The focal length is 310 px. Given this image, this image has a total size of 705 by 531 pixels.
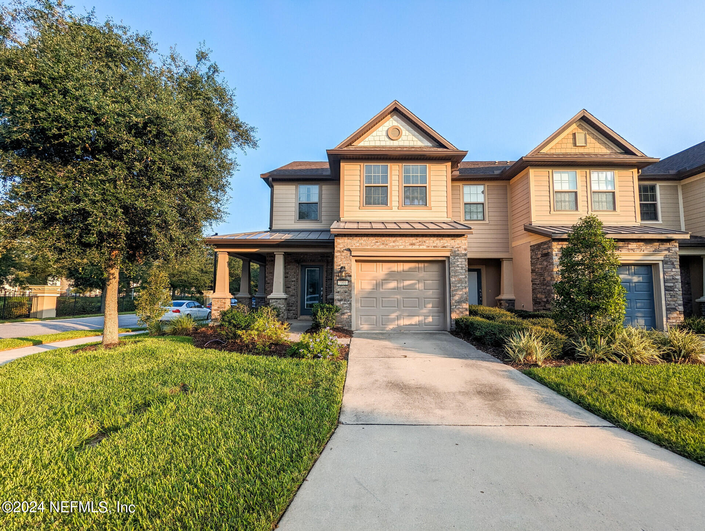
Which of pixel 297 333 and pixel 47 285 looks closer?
pixel 297 333

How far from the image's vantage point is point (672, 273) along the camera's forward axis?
10.0 m

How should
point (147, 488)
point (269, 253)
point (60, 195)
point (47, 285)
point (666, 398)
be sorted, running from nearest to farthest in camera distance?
point (147, 488)
point (666, 398)
point (60, 195)
point (269, 253)
point (47, 285)

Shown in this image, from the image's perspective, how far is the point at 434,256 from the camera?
10195 millimetres

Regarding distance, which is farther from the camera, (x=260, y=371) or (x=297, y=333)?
(x=297, y=333)

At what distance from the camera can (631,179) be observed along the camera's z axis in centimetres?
1170

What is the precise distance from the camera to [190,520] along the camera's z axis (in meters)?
2.15

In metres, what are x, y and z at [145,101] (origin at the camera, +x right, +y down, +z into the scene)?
(-4.44, -3.52, 6.67)

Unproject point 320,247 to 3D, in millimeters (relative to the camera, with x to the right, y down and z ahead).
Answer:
(-1203, -688, 11758)

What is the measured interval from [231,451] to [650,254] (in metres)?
13.2

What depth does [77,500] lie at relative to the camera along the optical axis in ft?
7.88

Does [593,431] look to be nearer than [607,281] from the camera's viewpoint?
Yes

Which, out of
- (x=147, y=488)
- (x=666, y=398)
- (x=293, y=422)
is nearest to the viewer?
(x=147, y=488)

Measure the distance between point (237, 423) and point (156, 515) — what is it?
1.35m

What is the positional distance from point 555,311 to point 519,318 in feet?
4.20

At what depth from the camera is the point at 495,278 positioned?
13305 mm

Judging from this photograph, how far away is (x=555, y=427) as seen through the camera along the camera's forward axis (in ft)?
12.3

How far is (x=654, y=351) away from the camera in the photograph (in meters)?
6.50

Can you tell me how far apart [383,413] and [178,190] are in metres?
6.71

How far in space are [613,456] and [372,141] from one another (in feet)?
35.0

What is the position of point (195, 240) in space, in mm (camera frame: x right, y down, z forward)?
(-4229, -666, 8344)

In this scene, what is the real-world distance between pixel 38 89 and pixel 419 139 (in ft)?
33.1

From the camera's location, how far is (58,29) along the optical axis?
6.79m
